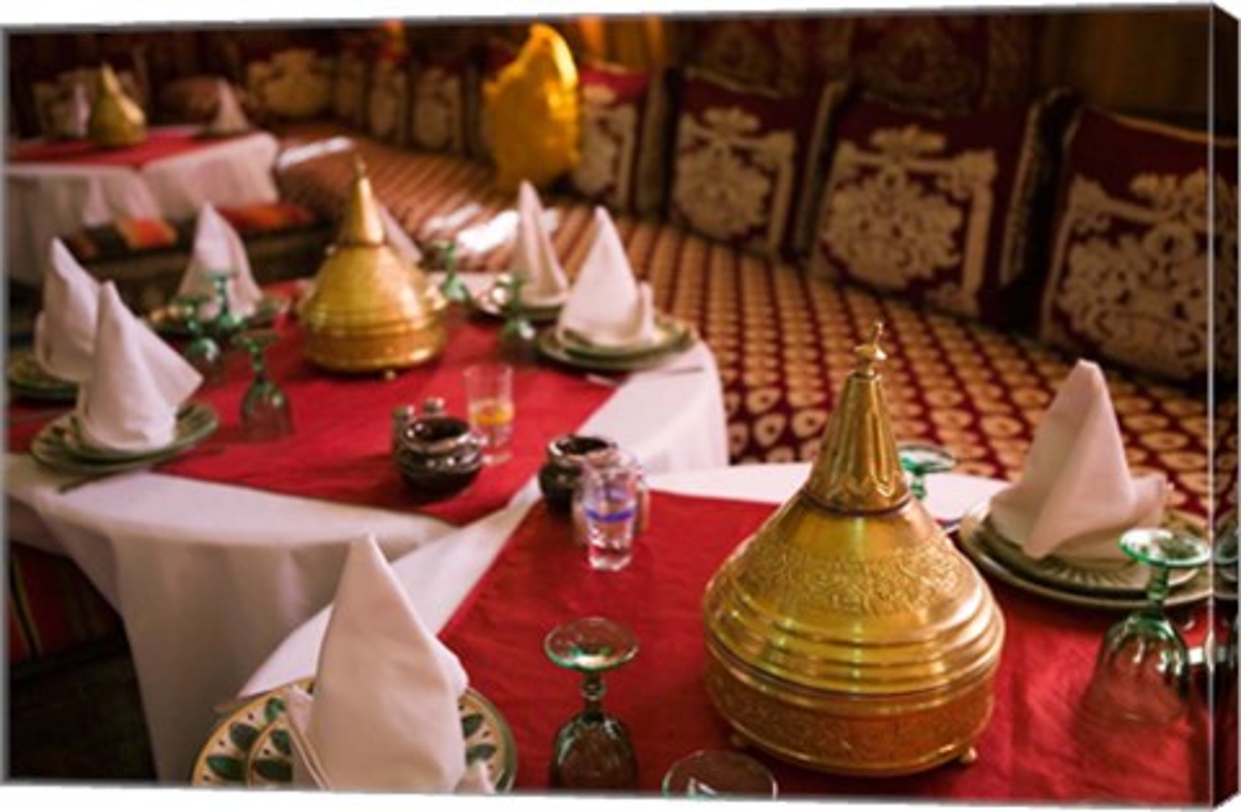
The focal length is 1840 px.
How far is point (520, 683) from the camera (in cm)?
170.8
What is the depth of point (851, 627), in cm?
150.9
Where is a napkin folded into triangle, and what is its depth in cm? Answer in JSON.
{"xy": [381, 694], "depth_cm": 152.8}
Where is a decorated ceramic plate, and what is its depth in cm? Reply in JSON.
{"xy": [272, 743], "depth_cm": 156.7}
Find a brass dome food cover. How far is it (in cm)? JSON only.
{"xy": [854, 616], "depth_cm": 151.1}
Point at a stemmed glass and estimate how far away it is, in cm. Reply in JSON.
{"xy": [1149, 637], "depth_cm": 161.4}
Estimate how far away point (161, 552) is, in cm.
209.2
